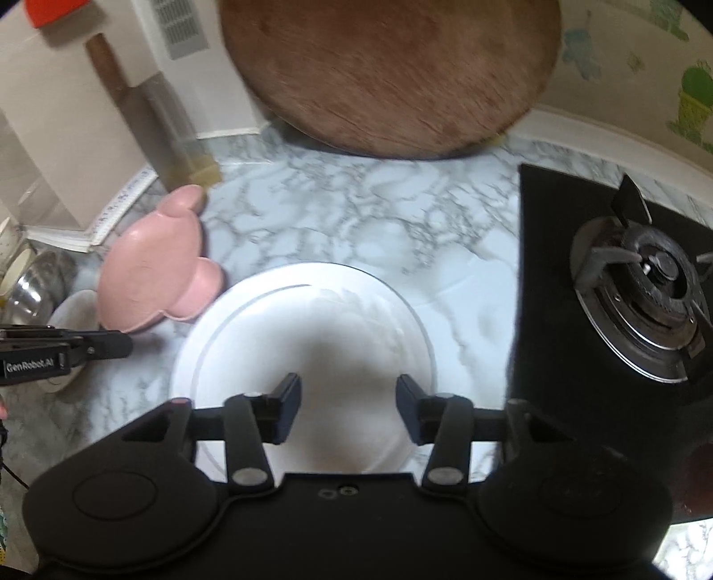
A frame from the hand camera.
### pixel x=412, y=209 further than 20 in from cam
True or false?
False.

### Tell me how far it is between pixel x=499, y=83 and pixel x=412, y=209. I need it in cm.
17.8 cm.

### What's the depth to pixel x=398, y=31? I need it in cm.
25.3 cm.

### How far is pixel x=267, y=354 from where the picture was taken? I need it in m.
0.262 m.

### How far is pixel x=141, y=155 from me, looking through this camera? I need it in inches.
15.1 in.

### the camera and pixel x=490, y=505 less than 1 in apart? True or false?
False.

